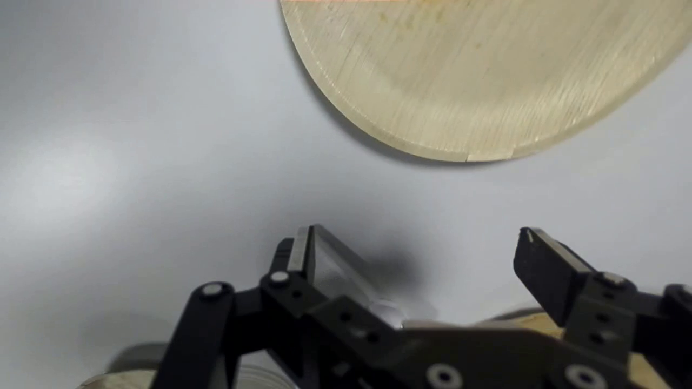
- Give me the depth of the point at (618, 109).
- 10.5 in
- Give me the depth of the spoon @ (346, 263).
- 14.5 in
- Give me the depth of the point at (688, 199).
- 11.7 in
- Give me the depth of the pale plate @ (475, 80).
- 10.3 in
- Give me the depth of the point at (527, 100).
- 10.3 in
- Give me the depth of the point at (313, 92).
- 11.0 in
